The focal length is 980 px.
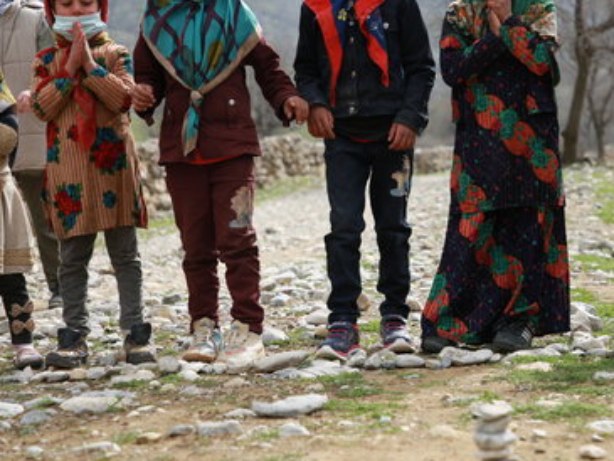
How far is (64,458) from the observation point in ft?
11.4

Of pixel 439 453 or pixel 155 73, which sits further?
pixel 155 73

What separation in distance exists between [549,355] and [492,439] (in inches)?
82.3

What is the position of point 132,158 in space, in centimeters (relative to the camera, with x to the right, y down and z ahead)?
(-92, -38, 528)

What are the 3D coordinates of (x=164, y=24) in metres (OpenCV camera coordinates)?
(-0.73, -1.06, 5.13)

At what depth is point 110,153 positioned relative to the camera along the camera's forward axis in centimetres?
521

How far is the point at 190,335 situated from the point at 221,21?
1821 mm

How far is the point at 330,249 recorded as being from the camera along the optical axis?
5.11 meters

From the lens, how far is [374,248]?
35.6 ft

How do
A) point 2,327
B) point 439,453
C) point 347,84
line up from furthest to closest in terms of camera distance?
point 2,327, point 347,84, point 439,453

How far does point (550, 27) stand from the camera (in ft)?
16.0

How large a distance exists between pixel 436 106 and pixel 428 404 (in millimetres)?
75759

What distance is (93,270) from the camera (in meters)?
10.2

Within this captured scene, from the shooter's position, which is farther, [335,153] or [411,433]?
[335,153]

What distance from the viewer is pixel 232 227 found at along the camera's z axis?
5.05 m

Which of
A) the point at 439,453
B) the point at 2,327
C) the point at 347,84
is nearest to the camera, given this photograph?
the point at 439,453

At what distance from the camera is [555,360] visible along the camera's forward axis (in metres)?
4.70

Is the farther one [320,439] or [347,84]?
[347,84]

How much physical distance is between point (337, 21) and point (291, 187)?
20197mm

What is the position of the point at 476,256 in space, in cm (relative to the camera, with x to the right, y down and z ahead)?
(90, 14, 515)

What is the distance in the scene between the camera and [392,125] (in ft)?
16.4

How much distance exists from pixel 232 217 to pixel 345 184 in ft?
1.98

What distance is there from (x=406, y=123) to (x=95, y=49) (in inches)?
66.9
